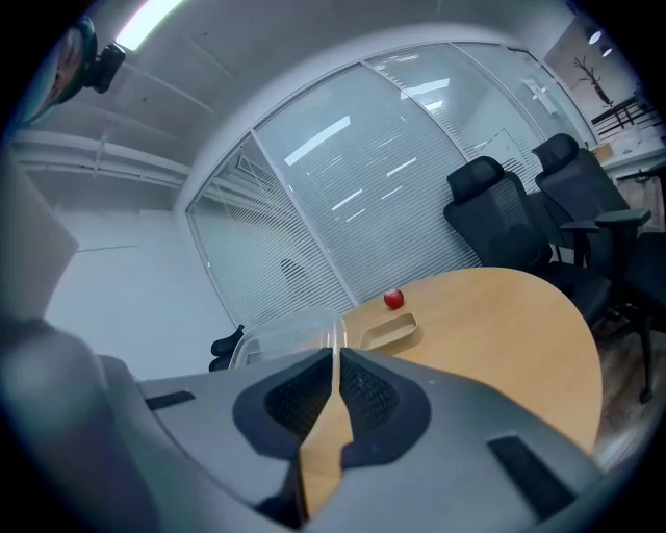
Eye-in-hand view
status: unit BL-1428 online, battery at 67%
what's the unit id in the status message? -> the unit id is BL-1428.
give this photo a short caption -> gripper over an office table
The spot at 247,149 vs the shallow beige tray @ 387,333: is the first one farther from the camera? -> yep
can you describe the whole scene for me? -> a gripper with dark-lined jaws is in front of a rounded wooden table that has a small red round object, a shallow beige tray and a clear plastic container on it. black office chairs stand to the right, and behind the table there are glass partitions with blinds. the room has white walls and a bright ceiling light.
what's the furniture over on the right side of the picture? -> black office chairs
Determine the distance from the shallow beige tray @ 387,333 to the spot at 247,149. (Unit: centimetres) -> 164.9 centimetres
